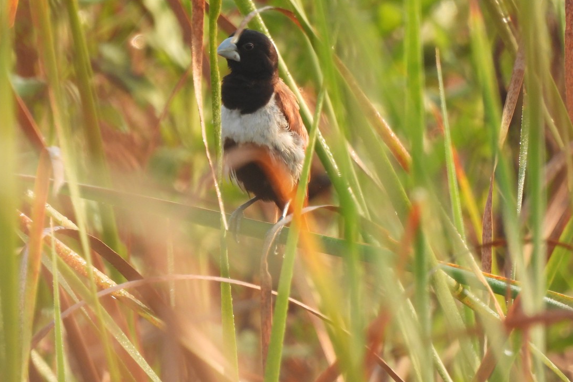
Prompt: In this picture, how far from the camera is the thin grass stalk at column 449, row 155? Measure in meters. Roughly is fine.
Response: Maybe 0.50 meters.

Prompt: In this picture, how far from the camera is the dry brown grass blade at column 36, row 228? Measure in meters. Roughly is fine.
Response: Maybe 0.46 meters.

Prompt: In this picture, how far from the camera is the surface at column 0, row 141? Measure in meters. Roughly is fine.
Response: Maybe 0.44 meters.

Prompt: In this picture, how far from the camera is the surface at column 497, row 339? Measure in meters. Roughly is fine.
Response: Maybe 0.44 meters.

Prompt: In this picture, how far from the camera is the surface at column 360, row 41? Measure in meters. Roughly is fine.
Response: Maybe 0.46 meters.

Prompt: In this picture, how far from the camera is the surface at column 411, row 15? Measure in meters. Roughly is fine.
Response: Maybe 0.47 meters.

